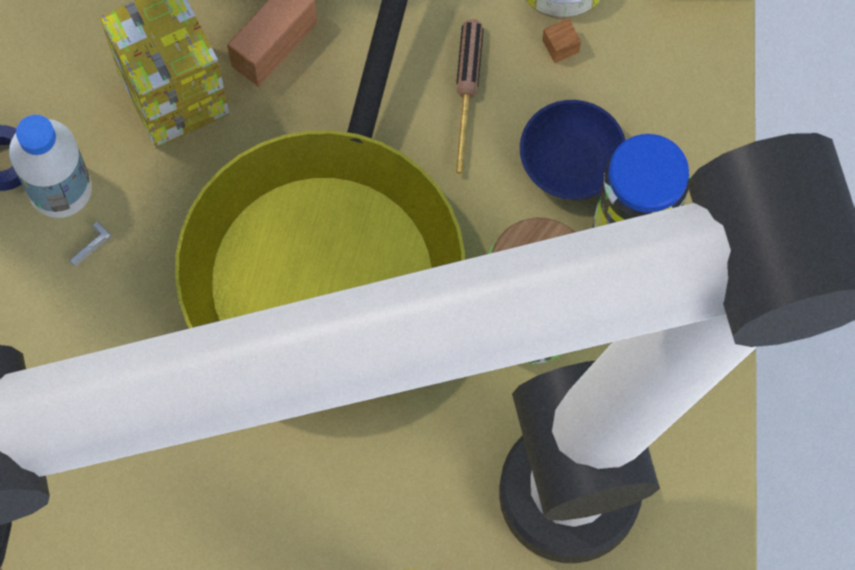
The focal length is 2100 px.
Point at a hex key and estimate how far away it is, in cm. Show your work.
Pixel: (93, 245)
Edge pixels: (71, 262), (105, 228)
Size in pixels = √((105 - 71)² + (262 - 228)²) = 48 px
Physical size ≈ 4.1 cm
Distance from the camera = focal length × physical size / size in pixels = 2100 × 4.1 / 48 = 179.4 cm
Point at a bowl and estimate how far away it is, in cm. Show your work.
Pixel: (569, 148)
Edge pixels: (546, 191), (590, 102)
Size in pixels = √((590 - 546)² + (191 - 102)²) = 99 px
Physical size ≈ 8.6 cm
Distance from the camera = focal length × physical size / size in pixels = 2100 × 8.6 / 99 = 182.4 cm
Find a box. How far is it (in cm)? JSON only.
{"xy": [166, 67], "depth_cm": 171.1}
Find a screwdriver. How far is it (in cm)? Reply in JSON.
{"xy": [468, 76], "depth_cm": 181.6}
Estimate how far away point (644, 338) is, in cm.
132.5
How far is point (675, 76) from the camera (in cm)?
183.7
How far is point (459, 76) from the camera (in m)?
1.821
